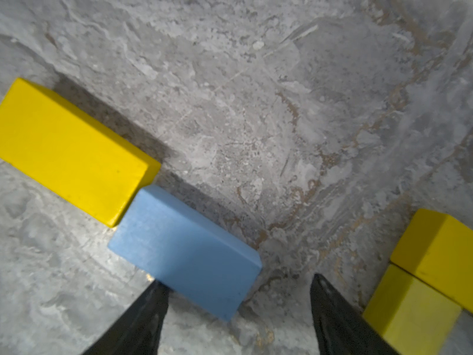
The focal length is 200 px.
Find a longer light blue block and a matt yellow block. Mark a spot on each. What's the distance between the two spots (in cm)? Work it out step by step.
Longer light blue block: pixel (164, 238), depth: about 8.3 cm
Matt yellow block: pixel (40, 133), depth: about 8.0 cm
Gap across the image: about 6.3 cm
Depth gap = 8.3 - 8.0 = 0.3 cm
Total distance = sqrt(gap across the image^2 + depth gap^2) = sqrt(6.3^2 + 0.3^2) = 6.3 cm
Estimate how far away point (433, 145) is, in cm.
10.4
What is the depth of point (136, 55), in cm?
9.6
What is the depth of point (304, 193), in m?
0.101
